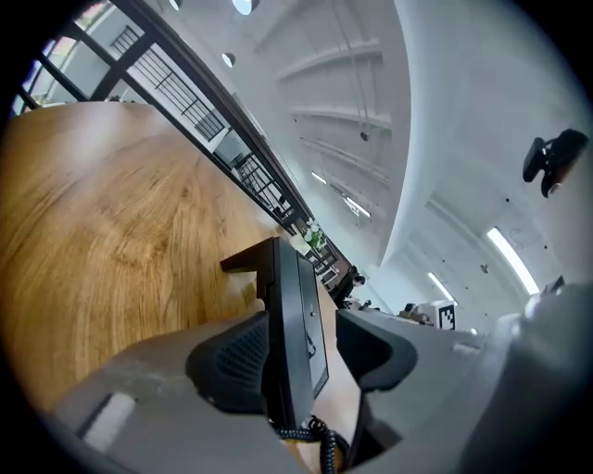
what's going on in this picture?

a tilted wide-angle view of a gripper around a dark device with a coiled cord by a wooden tabletop, in a big room with a white ceiling and long lights.

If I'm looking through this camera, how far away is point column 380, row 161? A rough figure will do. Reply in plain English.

About 2.7 metres.

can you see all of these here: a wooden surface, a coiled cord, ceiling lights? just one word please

yes

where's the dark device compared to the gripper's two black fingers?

it's between the two black fingers.

